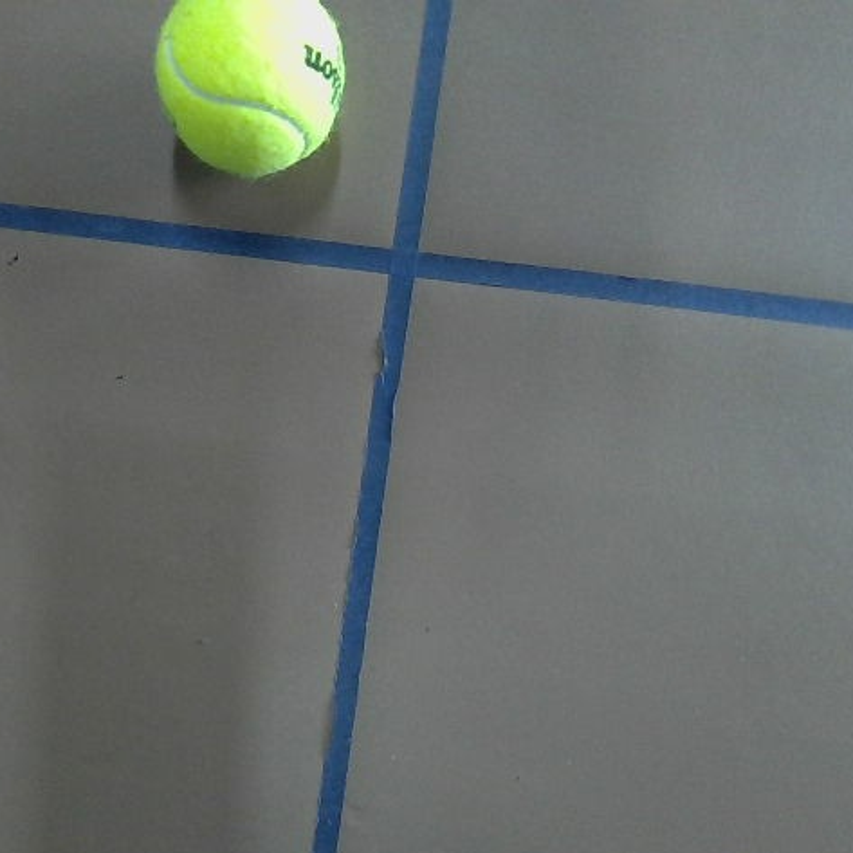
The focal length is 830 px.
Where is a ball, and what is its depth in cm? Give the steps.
Pixel: (249, 82)
Edges: (157, 89), (343, 89)
Apparent span = 343 - 157 = 186 px
Actual span ≈ 6.4 cm
Depth = focal length * actual span / apparent span = 830 * 6.4 / 186 = 28.6 cm
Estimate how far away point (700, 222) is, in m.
0.328
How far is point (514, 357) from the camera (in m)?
0.334
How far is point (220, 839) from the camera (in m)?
0.352
